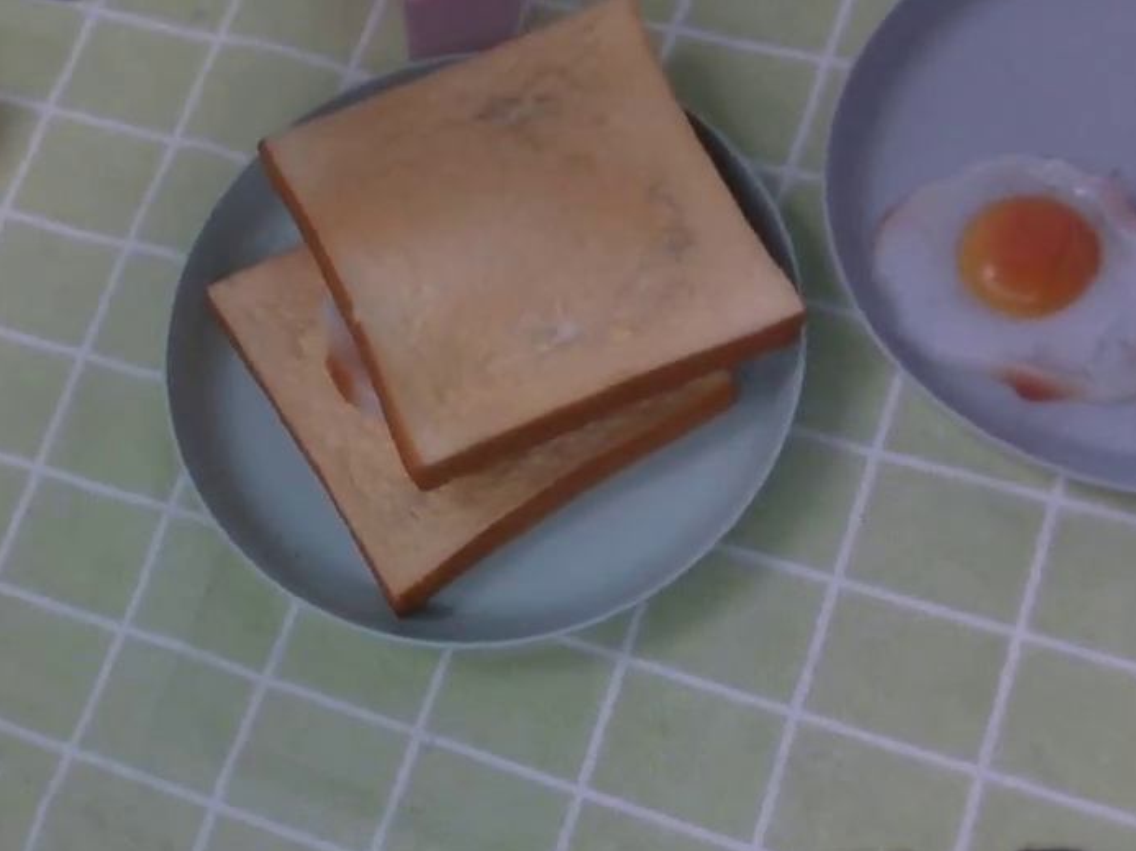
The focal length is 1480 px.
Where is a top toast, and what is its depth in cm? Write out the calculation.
Pixel: (541, 258)
Opposite edges: (343, 316), (712, 164)
Size in pixels = √((712 − 343)² + (316 − 164)²) = 399 px
Actual size ≈ 10.9 cm
Depth = focal length × actual size ÷ size in pixels = 1480 × 10.9 ÷ 399 = 40.4 cm
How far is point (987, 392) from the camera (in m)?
0.414
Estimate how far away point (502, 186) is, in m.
0.415
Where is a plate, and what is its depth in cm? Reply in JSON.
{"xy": [994, 72], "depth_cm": 44.2}
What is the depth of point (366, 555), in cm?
42.3
